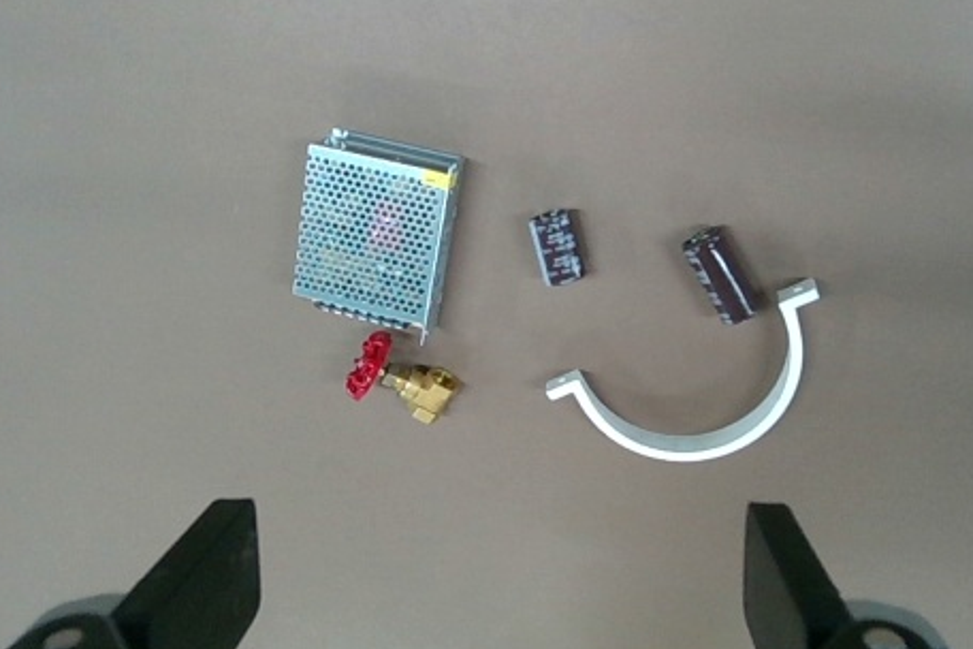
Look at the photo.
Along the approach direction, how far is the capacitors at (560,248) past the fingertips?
15.6 inches.
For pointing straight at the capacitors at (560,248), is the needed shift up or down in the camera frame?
Up.
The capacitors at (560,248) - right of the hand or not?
Yes.
